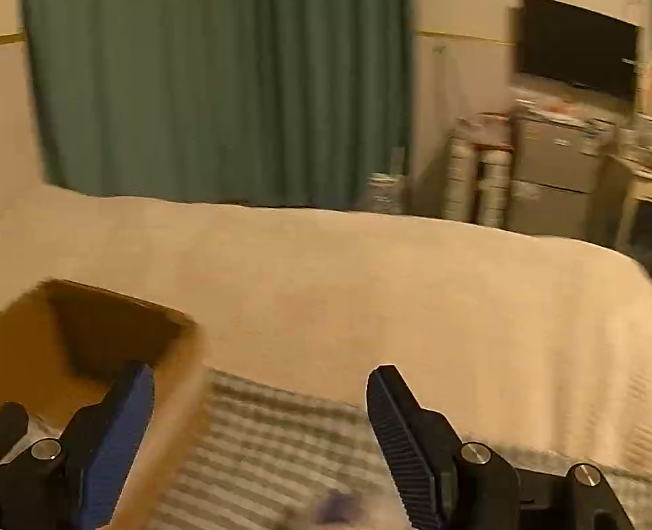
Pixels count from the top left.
Q: For this image, determine the depth of the surface at [424, 181]. I need it in meters. Roughly is fine. Number only.
A: 2.2
Q: Say whether the surface at [367, 20] is located less than 3 m from the camera that shot this. Reply YES or NO.
A: YES
Q: what is distance of the surface at [460, 185] to the camera
I need it in meters. Roughly is fine. Number only.
A: 1.8
